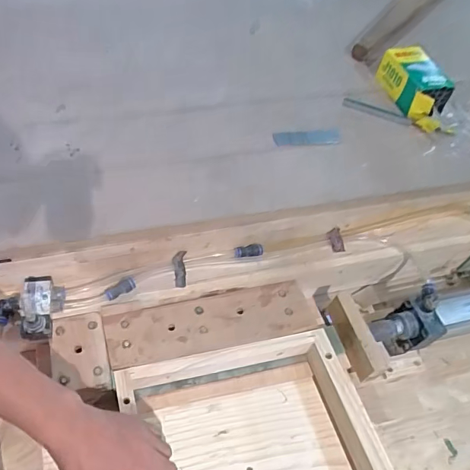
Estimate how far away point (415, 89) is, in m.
0.678
